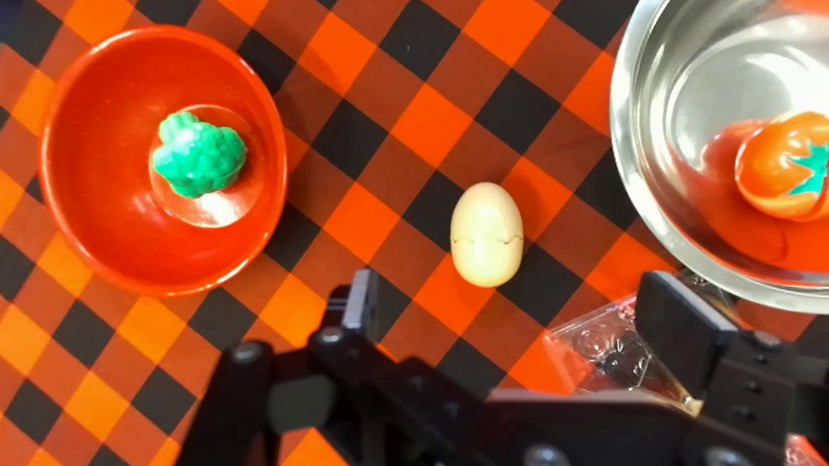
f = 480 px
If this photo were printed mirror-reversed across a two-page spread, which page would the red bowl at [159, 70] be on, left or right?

Right

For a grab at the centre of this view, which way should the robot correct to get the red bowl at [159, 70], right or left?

Left

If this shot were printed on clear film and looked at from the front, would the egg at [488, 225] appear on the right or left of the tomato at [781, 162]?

Left

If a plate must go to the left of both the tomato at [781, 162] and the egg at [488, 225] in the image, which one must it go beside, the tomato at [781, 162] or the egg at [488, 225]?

The egg

